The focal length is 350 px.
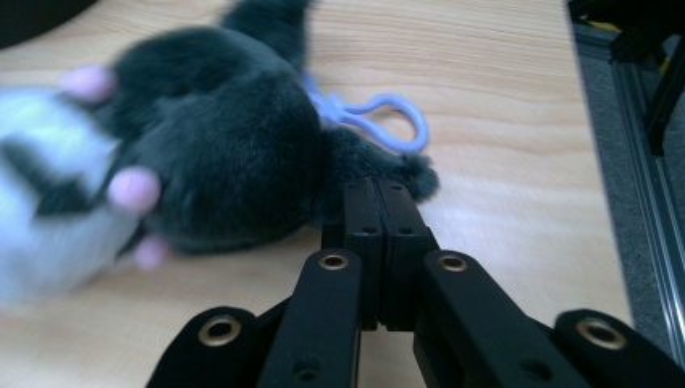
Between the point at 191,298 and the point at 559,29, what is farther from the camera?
the point at 559,29

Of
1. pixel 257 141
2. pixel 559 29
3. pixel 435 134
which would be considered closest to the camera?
pixel 257 141

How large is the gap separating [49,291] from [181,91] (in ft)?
0.201

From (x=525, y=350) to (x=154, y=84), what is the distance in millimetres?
98

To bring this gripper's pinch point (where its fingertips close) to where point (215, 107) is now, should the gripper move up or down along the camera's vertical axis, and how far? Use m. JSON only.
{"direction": "up", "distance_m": 0.029}

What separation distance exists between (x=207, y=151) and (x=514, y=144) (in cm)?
11.8

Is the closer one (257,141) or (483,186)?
(257,141)

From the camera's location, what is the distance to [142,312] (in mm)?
107

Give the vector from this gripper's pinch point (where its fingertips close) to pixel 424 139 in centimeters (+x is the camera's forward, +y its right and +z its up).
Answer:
(2.6, 2.4, 2.8)

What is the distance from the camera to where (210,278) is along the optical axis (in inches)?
4.45

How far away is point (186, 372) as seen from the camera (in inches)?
1.89

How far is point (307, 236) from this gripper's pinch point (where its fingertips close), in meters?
0.023

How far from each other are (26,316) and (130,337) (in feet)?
0.105

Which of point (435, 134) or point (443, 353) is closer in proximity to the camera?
point (443, 353)

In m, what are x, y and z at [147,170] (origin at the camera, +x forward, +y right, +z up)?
(0.084, -0.047, 0.006)

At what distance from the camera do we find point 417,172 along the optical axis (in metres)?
0.108

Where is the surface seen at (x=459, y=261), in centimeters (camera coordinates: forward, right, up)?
(6.9, 2.3, -1.3)

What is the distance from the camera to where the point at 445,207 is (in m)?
0.129

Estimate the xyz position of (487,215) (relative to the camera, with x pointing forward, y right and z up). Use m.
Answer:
(0.128, 0.053, -0.008)

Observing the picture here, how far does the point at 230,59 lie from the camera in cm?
9.5

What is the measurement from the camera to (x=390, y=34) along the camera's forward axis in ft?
0.547

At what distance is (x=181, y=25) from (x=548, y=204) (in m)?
0.176

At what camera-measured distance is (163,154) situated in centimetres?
8.5

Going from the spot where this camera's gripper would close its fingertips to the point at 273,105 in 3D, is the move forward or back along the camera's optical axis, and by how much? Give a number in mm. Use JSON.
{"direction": "back", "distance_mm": 19}

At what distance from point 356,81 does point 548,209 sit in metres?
0.092

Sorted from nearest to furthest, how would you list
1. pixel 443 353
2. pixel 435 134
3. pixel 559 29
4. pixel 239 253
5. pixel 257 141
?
pixel 443 353 → pixel 257 141 → pixel 239 253 → pixel 435 134 → pixel 559 29

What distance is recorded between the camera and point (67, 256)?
0.085 metres
